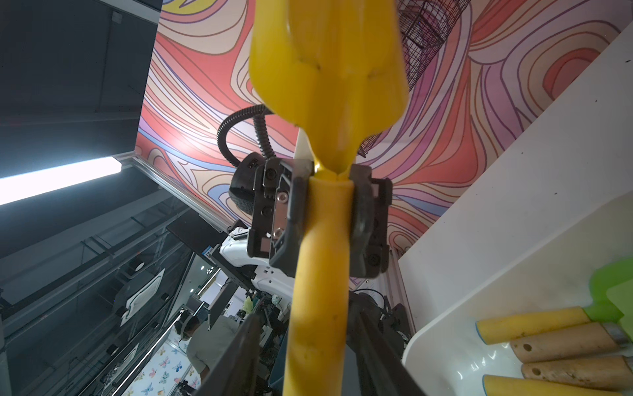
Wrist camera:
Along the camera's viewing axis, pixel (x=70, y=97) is 2156 mm out.
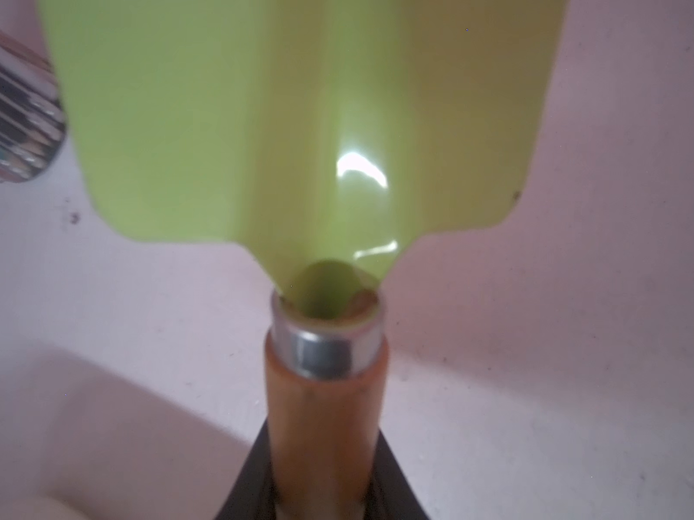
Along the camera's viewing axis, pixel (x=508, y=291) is 128 mm out.
